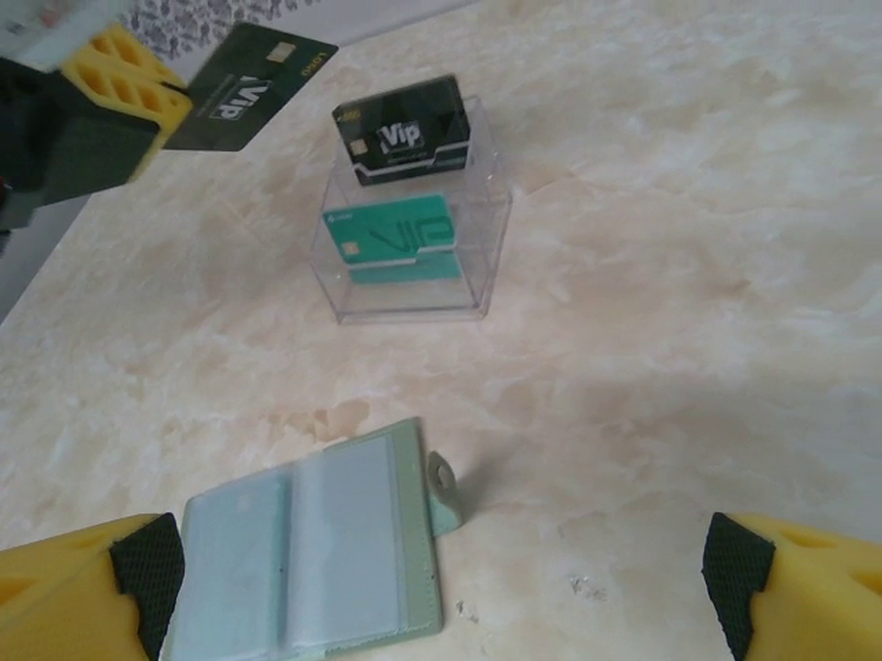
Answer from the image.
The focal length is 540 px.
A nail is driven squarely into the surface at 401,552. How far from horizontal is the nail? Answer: 84 degrees.
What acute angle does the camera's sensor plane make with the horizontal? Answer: 41 degrees.
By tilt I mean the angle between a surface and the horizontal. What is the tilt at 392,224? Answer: 69 degrees.
